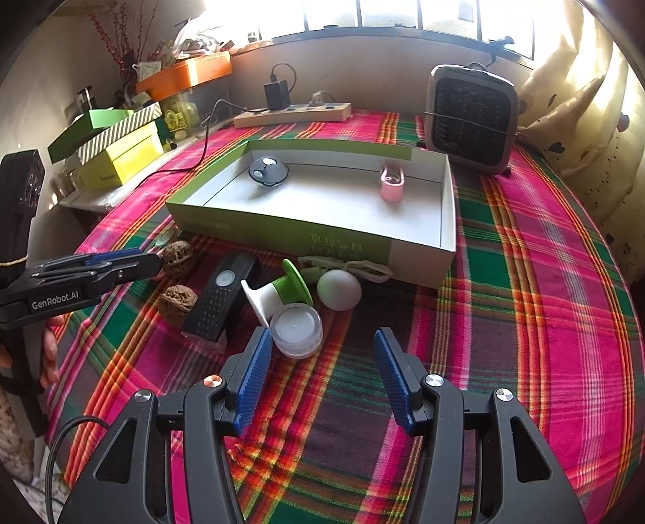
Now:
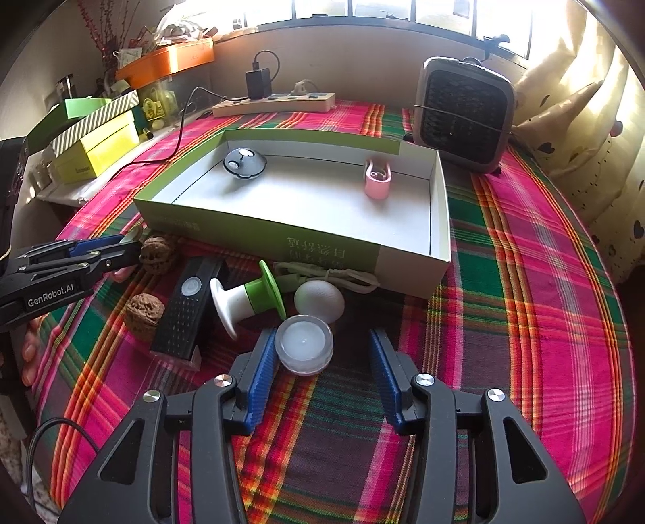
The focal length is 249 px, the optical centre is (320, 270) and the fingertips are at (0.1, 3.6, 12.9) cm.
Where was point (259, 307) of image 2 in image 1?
[287, 297]
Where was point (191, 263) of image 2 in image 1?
[226, 258]
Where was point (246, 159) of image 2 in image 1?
[270, 168]
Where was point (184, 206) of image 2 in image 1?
[215, 209]
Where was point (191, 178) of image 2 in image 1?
[218, 185]
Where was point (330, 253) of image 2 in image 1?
[348, 247]
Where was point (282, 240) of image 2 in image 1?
[306, 236]
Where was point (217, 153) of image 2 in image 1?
[242, 162]
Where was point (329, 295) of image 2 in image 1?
[348, 283]
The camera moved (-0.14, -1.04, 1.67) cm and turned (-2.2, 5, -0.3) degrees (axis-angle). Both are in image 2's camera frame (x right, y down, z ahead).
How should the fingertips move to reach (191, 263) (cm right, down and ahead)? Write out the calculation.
Match in image 1: (226, 258)
Lens distortion: large, but it has little effect on this depth
Without the rotation = (226, 258) rotated by (2.2, -5, 0.3) degrees = (200, 247)
Disparity in y = 247 - 263 = -16 px
Pixels from centre = 247 - 270 = -23 px
Depth = (focal length * move down - pixels from centre * move ahead) / disparity = (249 * (-1.04) - (-23) * 1.67) / (-16) = (-258.96 - (-38.41)) / (-16) = -220.55 / (-16) = 13.8 cm
Right of the camera ~ -8.0 cm
Down from the camera ~ -0.4 cm
From the fingertips = (right, down, depth) - fingertips = (-8.0, -0.4, 13.8) - (0.1, 3.6, 12.9) = (-8.1, -4.0, 0.9) cm
Would closing now pinch that exact spot? no
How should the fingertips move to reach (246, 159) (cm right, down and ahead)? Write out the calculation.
Match in image 1: (270, 168)
Lens distortion: too large to triangulate
Estimated depth ~ 21.8 cm
Right of the camera ~ -7.3 cm
Down from the camera ~ -10.8 cm
From the fingertips = (right, down, depth) - fingertips = (-7.3, -10.8, 21.8) - (0.1, 3.6, 12.9) = (-7.4, -14.4, 8.9) cm
Would closing now pinch that exact spot? no
